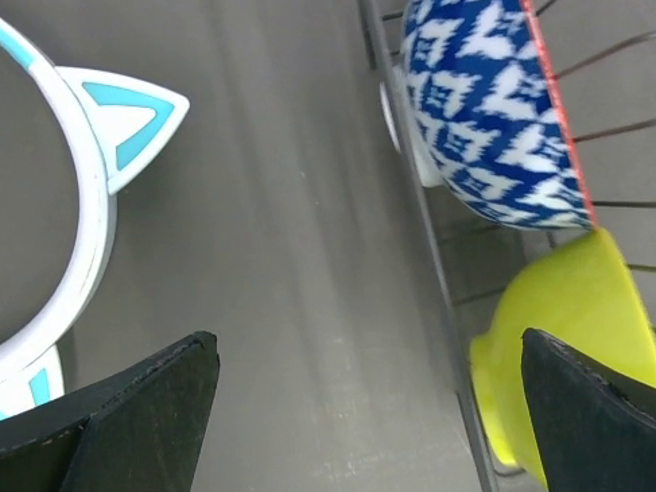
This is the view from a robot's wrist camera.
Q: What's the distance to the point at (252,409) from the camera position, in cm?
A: 26.6 cm.
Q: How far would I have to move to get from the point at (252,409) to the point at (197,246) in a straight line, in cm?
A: 8.6 cm.
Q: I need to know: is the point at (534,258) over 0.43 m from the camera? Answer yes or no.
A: No.
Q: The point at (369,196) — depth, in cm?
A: 26.4 cm.
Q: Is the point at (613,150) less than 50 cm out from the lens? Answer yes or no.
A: Yes.
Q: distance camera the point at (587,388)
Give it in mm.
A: 95 mm.
